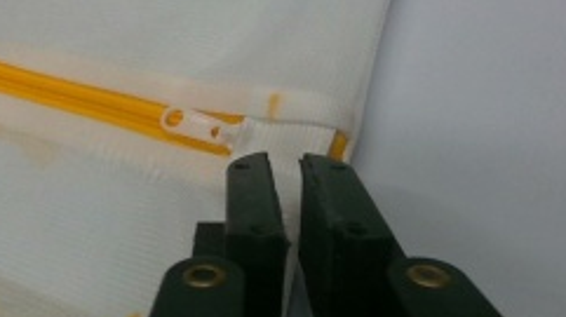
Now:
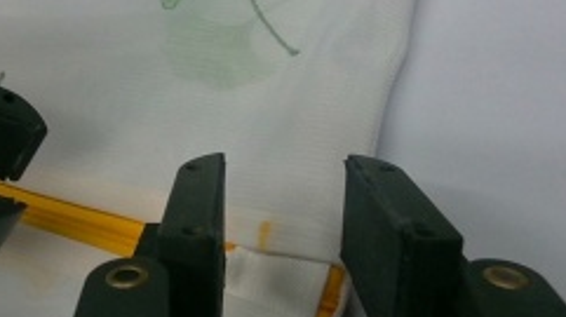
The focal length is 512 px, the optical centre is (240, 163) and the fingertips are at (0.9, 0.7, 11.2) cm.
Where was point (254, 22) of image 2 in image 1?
out of view
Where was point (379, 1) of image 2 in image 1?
out of view
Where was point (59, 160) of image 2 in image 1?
[65, 41]
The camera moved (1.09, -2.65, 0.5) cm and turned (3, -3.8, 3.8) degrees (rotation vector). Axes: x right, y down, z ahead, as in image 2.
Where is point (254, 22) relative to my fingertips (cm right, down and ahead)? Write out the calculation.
In image 1: out of view, so can't triangulate
Depth by eye ~ 16.8 cm
Right of the camera = (x - centre x) * depth / focal length = (254 - 240) * 16.8 / 512 = 0.5 cm
Down from the camera = (y - centre y) * depth / focal length = (22 - 163) * 16.8 / 512 = -4.6 cm
Offset = (right, down, depth) - fingertips = (0.5, -4.6, 16.8) - (0.9, 0.7, 11.2) = (-0.4, -5.3, 5.6) cm
Is that point where the fingertips would close? no
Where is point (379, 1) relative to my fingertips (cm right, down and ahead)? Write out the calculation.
In image 1: out of view, so can't triangulate
Depth by eye ~ 15.8 cm
Right of the camera = (x - centre x) * depth / focal length = (379 - 240) * 15.8 / 512 = 4.3 cm
Down from the camera = (y - centre y) * depth / focal length = (1 - 163) * 15.8 / 512 = -5.0 cm
Offset = (right, down, depth) - fingertips = (4.3, -5.0, 15.8) - (0.9, 0.7, 11.2) = (3.4, -5.7, 4.6) cm
Is that point where the fingertips would close? no
